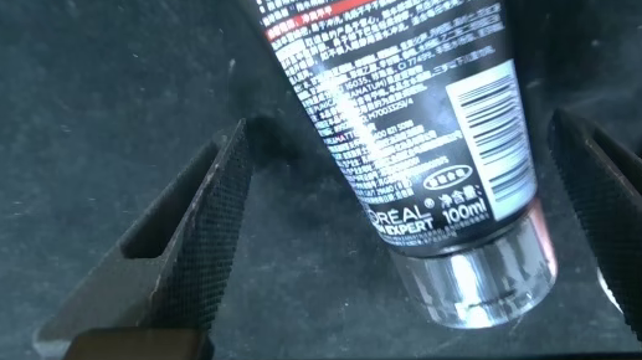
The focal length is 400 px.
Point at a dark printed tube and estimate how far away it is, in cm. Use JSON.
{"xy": [389, 68], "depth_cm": 9.3}
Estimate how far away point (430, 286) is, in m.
0.11
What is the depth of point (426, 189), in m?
0.10
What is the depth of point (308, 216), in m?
0.14
